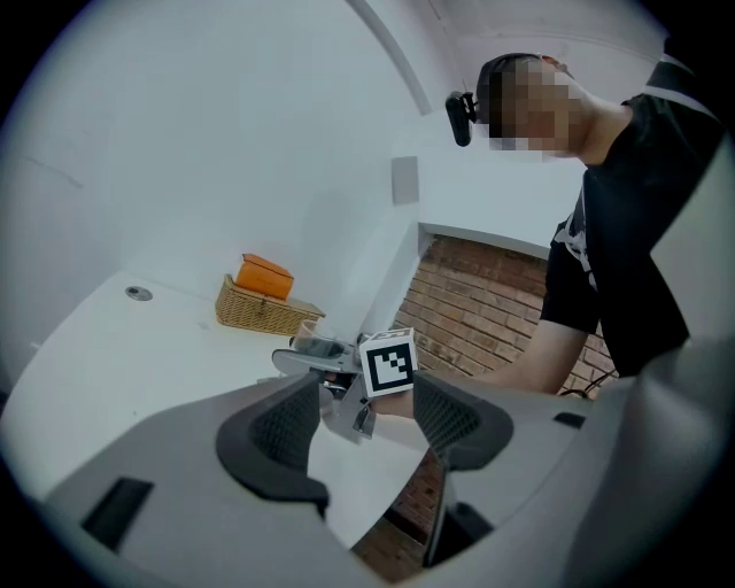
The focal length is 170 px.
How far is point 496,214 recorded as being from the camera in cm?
55.0

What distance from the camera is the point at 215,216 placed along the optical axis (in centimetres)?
33.6

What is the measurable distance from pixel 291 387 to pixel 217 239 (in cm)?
49.5

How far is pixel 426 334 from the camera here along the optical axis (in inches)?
27.30

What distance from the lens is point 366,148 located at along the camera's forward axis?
562 millimetres

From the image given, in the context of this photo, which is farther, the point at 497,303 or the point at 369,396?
the point at 497,303

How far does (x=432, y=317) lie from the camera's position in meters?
0.70

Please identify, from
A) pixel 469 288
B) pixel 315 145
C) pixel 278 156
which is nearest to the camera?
pixel 278 156

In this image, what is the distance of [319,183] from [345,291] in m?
0.43

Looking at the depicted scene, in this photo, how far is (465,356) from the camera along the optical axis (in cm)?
58.3

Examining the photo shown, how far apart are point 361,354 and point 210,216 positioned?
486mm

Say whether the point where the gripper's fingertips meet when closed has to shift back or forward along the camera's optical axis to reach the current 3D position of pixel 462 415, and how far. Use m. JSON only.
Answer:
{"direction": "back", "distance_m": 0.057}

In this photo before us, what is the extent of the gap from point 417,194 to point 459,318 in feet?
1.80

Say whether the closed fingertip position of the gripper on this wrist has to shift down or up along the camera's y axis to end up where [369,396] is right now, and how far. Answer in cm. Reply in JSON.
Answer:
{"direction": "down", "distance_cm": 6.7}

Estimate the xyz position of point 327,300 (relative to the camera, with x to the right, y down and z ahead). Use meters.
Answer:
(-0.155, 0.027, 0.693)

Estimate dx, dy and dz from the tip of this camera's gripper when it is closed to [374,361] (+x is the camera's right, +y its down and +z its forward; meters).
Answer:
(0.002, 0.023, 0.079)

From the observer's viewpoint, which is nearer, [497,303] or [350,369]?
[350,369]

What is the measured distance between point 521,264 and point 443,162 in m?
0.65

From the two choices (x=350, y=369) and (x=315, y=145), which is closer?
(x=350, y=369)

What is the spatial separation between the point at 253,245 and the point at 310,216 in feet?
0.67

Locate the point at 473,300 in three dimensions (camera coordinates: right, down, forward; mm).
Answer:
(427, 26, 625)

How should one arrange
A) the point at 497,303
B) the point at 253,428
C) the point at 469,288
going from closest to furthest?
the point at 253,428 < the point at 497,303 < the point at 469,288

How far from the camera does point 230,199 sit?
1.138 ft

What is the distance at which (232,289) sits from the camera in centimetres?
34.5

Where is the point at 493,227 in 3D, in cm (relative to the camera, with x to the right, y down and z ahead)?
(48.1, -24.9, 54.8)

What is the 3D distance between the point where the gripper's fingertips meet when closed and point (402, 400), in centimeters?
13.9

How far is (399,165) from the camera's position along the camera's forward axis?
65.4 centimetres
